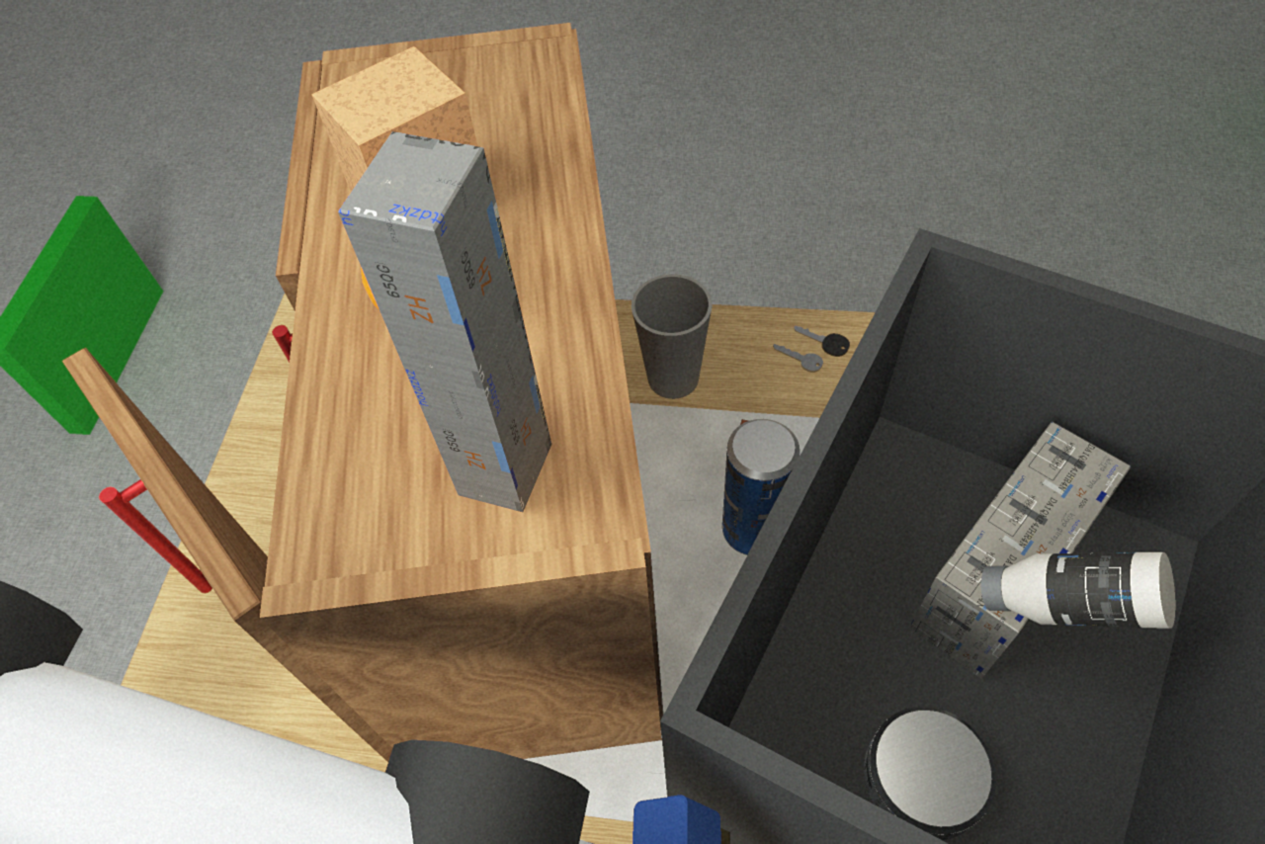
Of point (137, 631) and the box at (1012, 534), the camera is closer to the box at (1012, 534).
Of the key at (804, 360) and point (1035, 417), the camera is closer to point (1035, 417).
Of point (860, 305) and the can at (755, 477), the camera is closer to the can at (755, 477).
